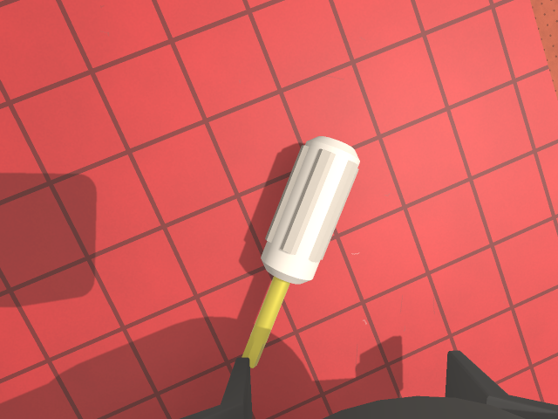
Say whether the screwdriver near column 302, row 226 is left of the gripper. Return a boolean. true
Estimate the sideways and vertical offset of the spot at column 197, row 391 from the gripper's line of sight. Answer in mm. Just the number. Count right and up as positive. (-57, -12)
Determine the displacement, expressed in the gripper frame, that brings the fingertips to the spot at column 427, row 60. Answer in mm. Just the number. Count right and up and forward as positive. (33, 116, 27)
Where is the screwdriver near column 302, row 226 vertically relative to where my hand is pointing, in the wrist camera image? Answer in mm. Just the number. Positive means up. 58
